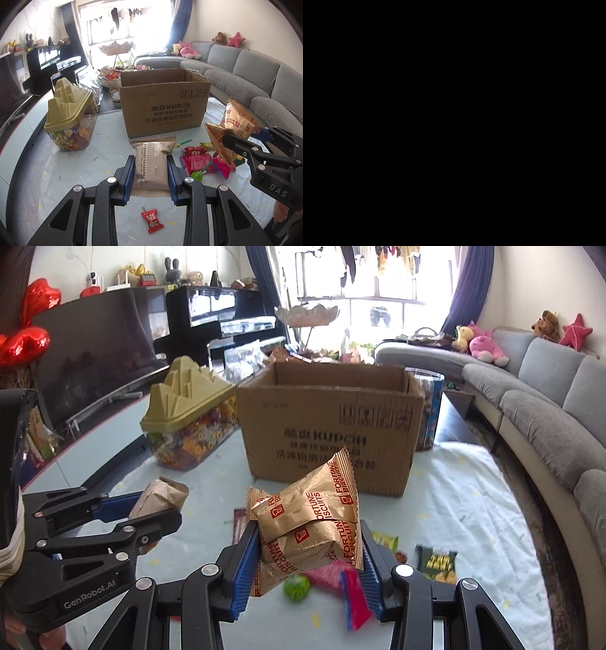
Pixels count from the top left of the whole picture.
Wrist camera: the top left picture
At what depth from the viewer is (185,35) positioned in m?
2.08

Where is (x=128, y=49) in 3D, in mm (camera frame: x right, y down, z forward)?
(-112, -412, 497)

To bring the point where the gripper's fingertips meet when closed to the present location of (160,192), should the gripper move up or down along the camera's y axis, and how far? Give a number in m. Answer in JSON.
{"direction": "down", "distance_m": 0.019}

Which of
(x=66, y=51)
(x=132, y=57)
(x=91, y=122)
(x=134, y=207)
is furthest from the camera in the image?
(x=66, y=51)

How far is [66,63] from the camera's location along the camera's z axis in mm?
1235

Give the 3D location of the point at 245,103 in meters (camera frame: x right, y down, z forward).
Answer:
(0.785, -0.207, 0.712)

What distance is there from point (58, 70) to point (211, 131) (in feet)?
5.75

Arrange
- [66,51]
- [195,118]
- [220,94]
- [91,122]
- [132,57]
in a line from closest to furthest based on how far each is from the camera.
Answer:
1. [195,118]
2. [91,122]
3. [132,57]
4. [220,94]
5. [66,51]

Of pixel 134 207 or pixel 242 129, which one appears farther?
pixel 134 207

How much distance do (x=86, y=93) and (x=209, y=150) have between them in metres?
0.42

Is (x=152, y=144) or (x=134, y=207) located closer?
(x=152, y=144)

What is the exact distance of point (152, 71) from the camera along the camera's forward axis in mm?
344

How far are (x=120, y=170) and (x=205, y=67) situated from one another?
5.205 ft

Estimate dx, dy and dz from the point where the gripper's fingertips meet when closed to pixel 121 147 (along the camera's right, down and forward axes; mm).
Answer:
(-75, 14, 167)

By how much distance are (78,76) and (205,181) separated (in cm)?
57.1

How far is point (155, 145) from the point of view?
10.8 centimetres

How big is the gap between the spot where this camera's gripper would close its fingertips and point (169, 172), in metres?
0.04

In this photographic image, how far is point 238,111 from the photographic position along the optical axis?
120mm

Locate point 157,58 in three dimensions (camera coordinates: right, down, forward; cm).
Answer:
(11.6, -117.4, 168.7)

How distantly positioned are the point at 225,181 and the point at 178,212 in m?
0.13

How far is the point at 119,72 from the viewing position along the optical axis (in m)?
0.50

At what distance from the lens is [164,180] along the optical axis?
0.292 ft

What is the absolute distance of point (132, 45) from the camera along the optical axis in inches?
19.57

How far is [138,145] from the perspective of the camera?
11.3 centimetres

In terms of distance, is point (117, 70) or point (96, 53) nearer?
point (117, 70)

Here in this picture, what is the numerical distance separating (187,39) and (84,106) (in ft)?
9.95

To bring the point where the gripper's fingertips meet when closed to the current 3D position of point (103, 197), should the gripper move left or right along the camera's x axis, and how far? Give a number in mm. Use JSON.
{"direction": "left", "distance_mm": 27}
